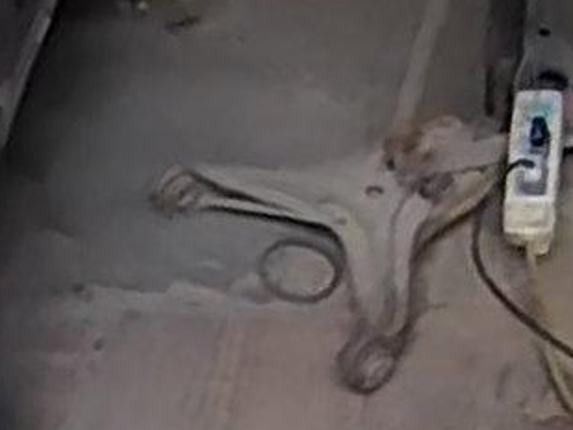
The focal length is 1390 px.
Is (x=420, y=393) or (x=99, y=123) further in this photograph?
(x=99, y=123)

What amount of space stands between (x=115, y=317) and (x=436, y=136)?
387 mm

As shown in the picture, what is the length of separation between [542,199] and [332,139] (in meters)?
0.244

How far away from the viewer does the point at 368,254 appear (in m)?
1.409

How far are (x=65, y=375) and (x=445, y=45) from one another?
537 mm

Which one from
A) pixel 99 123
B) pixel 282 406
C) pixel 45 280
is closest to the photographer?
pixel 282 406

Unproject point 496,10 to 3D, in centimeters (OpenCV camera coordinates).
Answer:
(22.7, -22.2, 150.9)

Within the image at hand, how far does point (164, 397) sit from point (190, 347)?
0.213 feet

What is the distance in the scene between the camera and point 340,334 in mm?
1372

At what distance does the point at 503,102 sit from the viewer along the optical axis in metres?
1.476

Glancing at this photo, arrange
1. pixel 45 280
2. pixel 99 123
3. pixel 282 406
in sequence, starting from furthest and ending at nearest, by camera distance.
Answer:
pixel 99 123 → pixel 45 280 → pixel 282 406

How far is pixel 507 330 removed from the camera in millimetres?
1365

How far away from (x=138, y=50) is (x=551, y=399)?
70.5cm

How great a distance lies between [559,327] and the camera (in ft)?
4.302

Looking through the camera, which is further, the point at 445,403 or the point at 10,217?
the point at 10,217

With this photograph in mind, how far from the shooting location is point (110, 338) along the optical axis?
1398mm

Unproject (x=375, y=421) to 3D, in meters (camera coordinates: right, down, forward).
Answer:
(0.082, 0.191, 1.273)

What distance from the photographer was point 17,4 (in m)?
1.125

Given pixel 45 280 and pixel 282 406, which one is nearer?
pixel 282 406

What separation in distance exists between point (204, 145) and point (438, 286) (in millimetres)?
335

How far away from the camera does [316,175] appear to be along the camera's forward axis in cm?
147.7

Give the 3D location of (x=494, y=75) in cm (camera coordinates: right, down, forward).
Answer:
(22.2, -15.0, 148.4)

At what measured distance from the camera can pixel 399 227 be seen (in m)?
1.419
